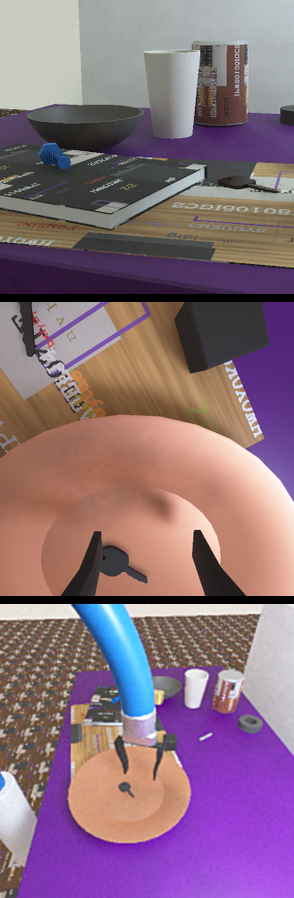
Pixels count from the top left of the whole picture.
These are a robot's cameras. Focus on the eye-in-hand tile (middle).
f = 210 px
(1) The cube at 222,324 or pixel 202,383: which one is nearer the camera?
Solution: cube at 222,324
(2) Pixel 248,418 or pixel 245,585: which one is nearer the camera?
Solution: pixel 248,418
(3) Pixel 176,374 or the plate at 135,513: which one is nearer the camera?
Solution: pixel 176,374
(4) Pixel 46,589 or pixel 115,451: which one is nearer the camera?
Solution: pixel 115,451
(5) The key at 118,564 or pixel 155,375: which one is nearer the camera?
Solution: pixel 155,375
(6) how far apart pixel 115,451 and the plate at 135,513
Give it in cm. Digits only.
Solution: 5.4
